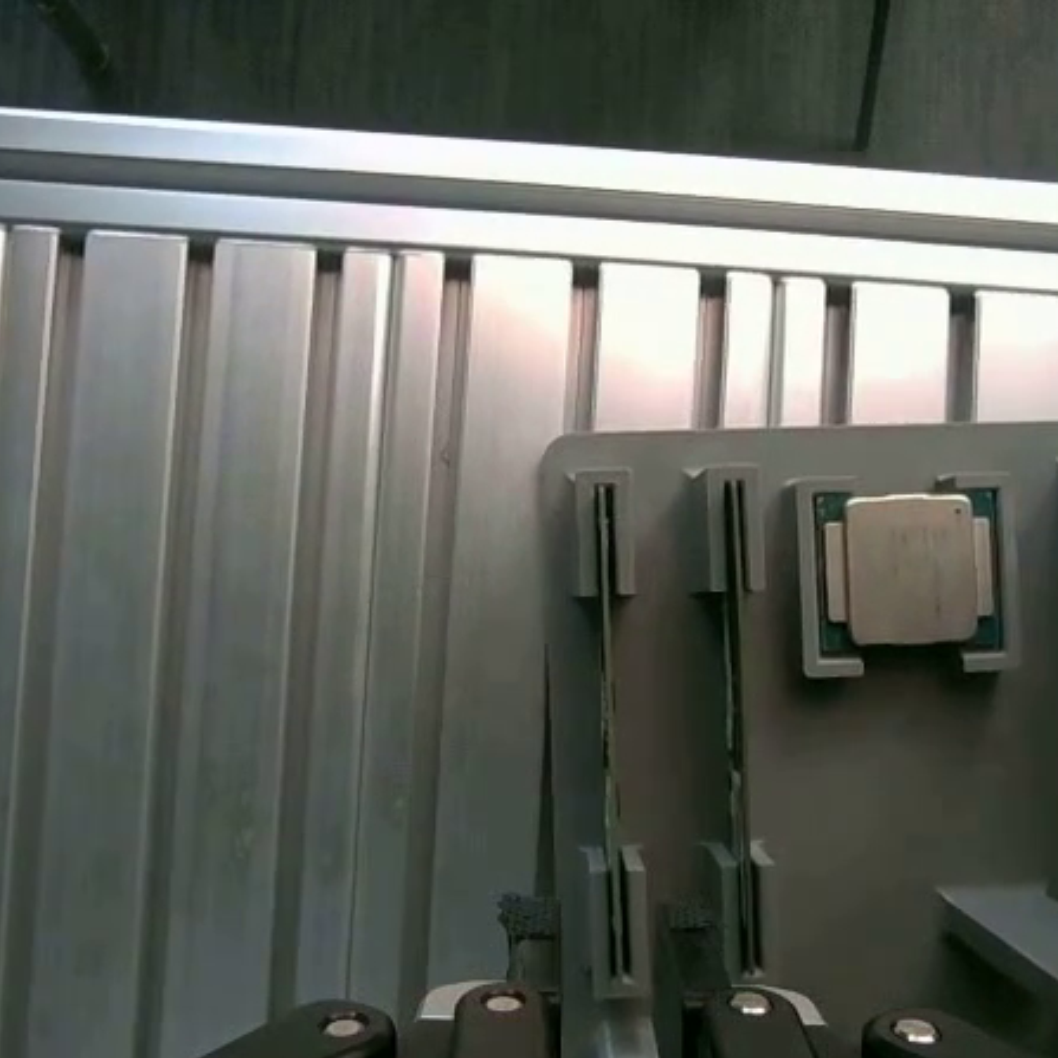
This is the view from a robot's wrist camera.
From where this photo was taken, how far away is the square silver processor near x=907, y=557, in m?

0.268 metres

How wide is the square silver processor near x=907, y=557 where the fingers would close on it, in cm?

4.3 centimetres

